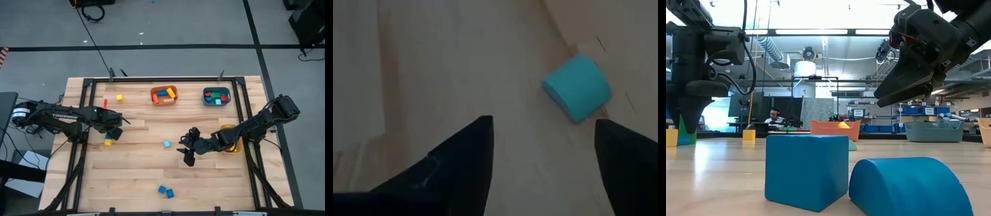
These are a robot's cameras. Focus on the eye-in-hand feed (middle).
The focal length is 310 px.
Input: What is the projected distance from the fingertips to the light blue block at (578, 88) along the approach direction? Round it.
Output: Around 8 centimeters to go.
Input: Which way to the light blue block at (578, 88) from the tool tip, left or right?
Output: That's right.
